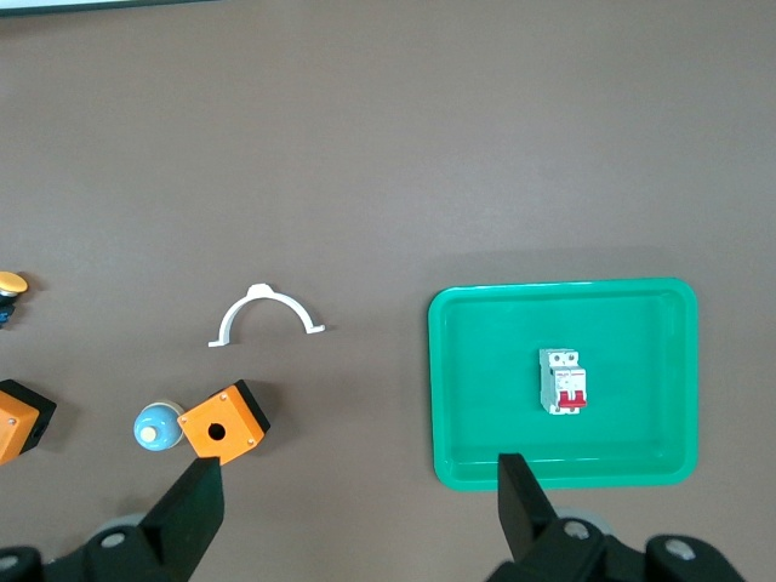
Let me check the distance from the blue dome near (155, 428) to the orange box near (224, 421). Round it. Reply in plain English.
About 11 centimeters apart.
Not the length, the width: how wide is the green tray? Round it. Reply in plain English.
33 centimeters wide.
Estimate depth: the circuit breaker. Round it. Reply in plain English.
About 54 centimeters from the camera.
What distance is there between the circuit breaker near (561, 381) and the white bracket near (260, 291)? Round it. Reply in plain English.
~39 centimeters
